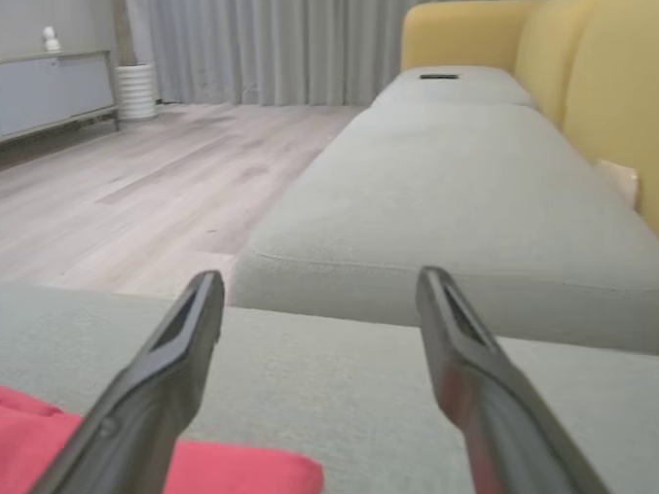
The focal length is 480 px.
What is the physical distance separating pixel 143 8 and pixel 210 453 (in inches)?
164.72

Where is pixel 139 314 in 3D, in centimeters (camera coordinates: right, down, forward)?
(-17.1, 6.1, 42.6)

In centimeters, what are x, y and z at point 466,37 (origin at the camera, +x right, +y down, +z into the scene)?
(72.0, -110.4, 253.4)

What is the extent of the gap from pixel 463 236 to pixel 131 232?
1219 millimetres

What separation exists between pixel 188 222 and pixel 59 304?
116.5 centimetres

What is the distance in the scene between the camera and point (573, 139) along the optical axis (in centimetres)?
124.7

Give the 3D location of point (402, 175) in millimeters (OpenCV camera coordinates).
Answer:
(117, -115, 777)

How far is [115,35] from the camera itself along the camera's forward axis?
316.2 cm

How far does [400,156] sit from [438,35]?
2.02 m

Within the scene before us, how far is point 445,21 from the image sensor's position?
255.3 centimetres

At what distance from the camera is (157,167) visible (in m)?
2.21

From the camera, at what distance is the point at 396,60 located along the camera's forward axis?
11.441 feet

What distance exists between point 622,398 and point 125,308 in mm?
401

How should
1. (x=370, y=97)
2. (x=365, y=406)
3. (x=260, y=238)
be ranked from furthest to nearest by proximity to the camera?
1. (x=370, y=97)
2. (x=260, y=238)
3. (x=365, y=406)

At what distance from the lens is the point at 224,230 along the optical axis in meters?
1.51

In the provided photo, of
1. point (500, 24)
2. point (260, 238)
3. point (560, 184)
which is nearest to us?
point (260, 238)

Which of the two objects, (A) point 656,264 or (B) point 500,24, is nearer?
(A) point 656,264

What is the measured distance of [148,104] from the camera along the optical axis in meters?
3.30

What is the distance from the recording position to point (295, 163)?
2200 mm

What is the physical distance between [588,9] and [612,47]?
1.383ft

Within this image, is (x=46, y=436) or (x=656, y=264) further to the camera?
(x=656, y=264)

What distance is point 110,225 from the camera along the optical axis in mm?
1580

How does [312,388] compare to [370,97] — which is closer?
[312,388]
